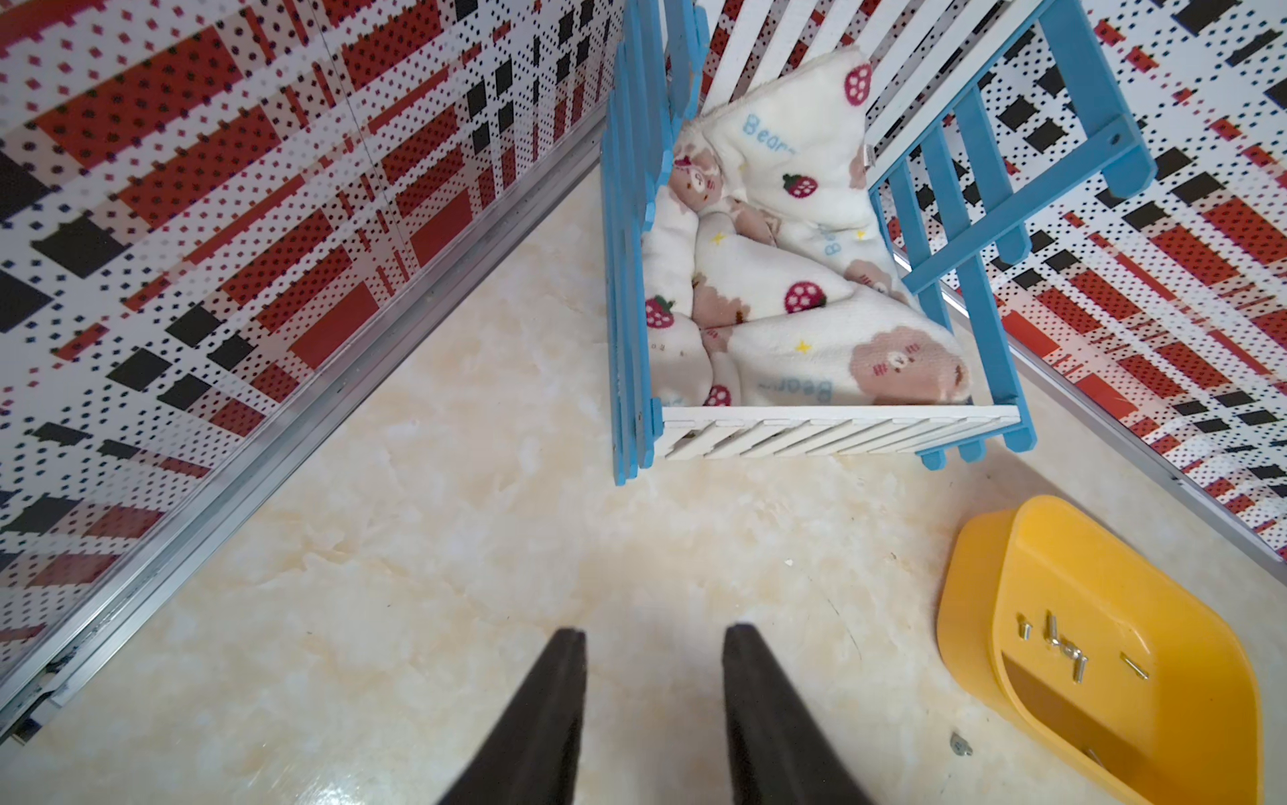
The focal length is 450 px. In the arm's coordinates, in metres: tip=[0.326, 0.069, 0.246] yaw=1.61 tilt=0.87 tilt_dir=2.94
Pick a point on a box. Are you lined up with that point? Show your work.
Box: pixel (974, 592)
Where the gripper would land, going straight down: (556, 603)
Gap right in the picture ~ 0.308 m
Gap up in the picture ~ 0.005 m
Picture right, in the arm's axes = (cos(yaw), sin(yaw)) = (cos(1.61), sin(1.61)) = (-0.039, 0.999)
Picture up, in the arm's axes = (-sin(yaw), cos(yaw)) = (-0.999, -0.039)
Move = gap right * picture right + gap up * picture up = 0.308 * (-0.039, 0.999) + 0.005 * (-0.999, -0.039) = (-0.017, 0.307) m
New position = tip + move = (0.326, 0.069) + (-0.017, 0.307) = (0.309, 0.376) m
Length of the move = sqrt((-0.017)**2 + 0.307**2) = 0.307 m
Lined up (within 0.02 m)? 0.307 >= 0.02, so no
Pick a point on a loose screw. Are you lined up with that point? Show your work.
Loose screw: pixel (962, 746)
Where the gripper would land, going straight down: (556, 603)
Gap right in the picture ~ 0.317 m
Gap up in the picture ~ -0.101 m
Picture right, in the arm's axes = (cos(yaw), sin(yaw)) = (cos(1.61), sin(1.61)) = (-0.039, 0.999)
Picture up, in the arm's axes = (-sin(yaw), cos(yaw)) = (-0.999, -0.039)
Move = gap right * picture right + gap up * picture up = 0.317 * (-0.039, 0.999) + (-0.101) * (-0.999, -0.039) = (0.089, 0.321) m
New position = tip + move = (0.326, 0.069) + (0.089, 0.321) = (0.415, 0.390) m
Length of the move = sqrt(0.089**2 + 0.321**2) = 0.333 m
Lined up (within 0.02 m)? 0.333 >= 0.02, so no
